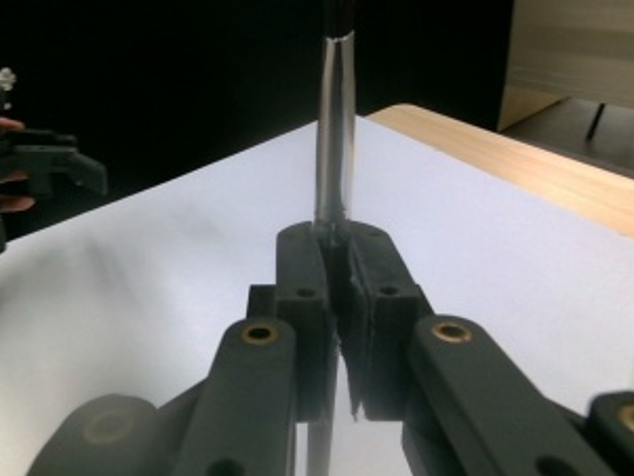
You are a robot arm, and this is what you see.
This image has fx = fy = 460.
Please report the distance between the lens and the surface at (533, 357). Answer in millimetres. ~276mm
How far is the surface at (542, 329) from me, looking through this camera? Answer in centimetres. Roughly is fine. ~29cm
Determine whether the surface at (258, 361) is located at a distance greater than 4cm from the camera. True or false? true
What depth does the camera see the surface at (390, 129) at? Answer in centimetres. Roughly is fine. ~56cm
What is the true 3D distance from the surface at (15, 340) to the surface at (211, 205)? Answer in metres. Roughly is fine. ~0.22m
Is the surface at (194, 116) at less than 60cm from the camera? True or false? false
